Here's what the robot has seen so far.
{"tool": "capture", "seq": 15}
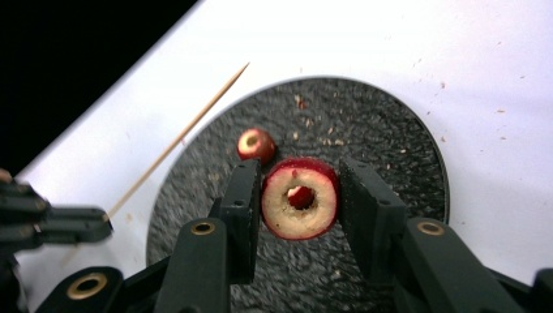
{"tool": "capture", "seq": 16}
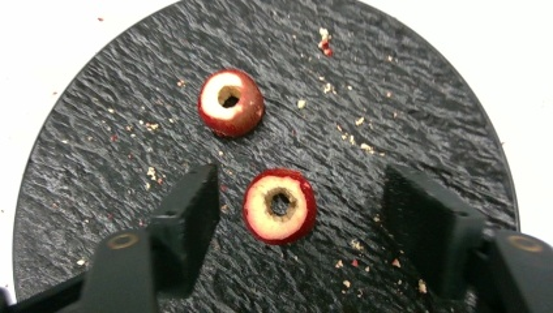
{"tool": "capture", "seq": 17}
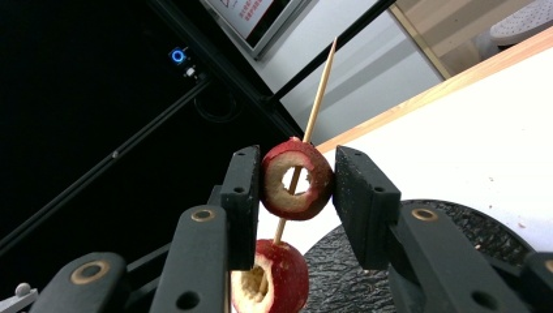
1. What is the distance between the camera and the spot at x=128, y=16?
57.8 inches.
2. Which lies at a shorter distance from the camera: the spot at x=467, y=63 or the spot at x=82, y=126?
The spot at x=82, y=126.
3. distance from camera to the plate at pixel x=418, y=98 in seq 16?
4.8 inches.
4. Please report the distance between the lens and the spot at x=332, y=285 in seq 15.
6.0 inches.
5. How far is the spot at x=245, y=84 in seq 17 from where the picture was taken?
64.5 inches.
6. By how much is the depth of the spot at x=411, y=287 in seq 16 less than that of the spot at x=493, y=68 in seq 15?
3.3 inches.
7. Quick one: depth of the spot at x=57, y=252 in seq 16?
5.0 inches.
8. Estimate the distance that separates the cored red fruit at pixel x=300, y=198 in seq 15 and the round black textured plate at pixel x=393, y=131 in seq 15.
4.2 inches.
